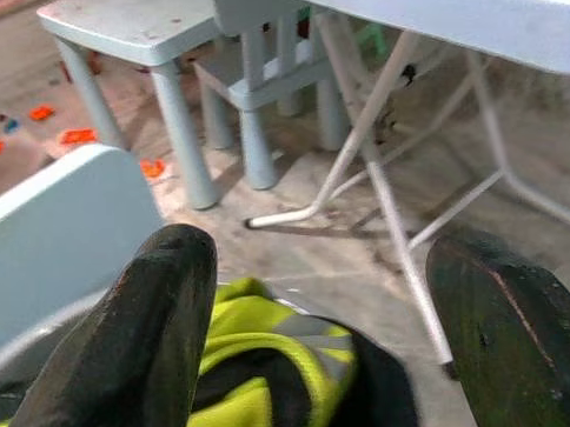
Of the point at (x=544, y=1) and the point at (x=486, y=287), the camera is closer to the point at (x=486, y=287).
For the point at (x=171, y=297) versus the point at (x=358, y=297), closer to the camera is the point at (x=171, y=297).
The z-distance from the camera to the point at (x=111, y=328) is 6.2 centimetres.
Taking depth into account, the point at (x=486, y=287) and the point at (x=544, y=1) are 25.7 centimetres apart.
